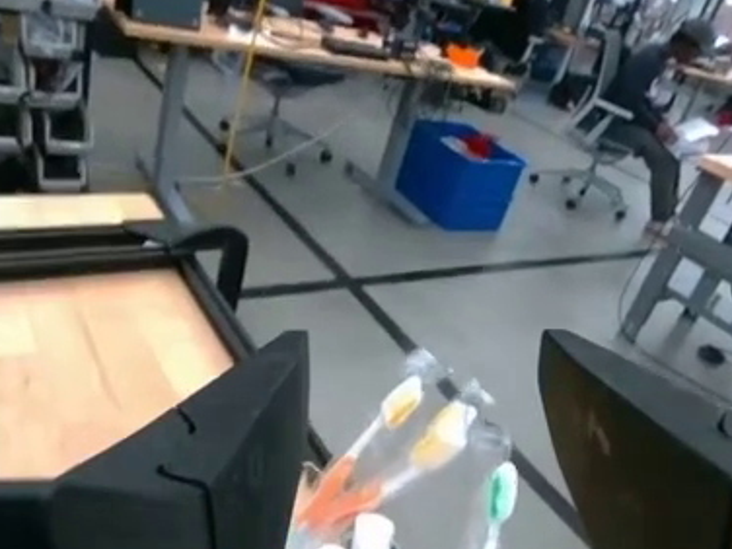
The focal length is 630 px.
**Is pulling the white cap located at (374,528) to the right in the photo a way to move it away from the toothbrush located at (501,495)?
A. yes B. no**
B.

**For someone facing the camera, would it be right to tell them the toothbrush located at (501,495) is on their left compared to the white cap located at (374,528)?
A. no B. yes**
B.

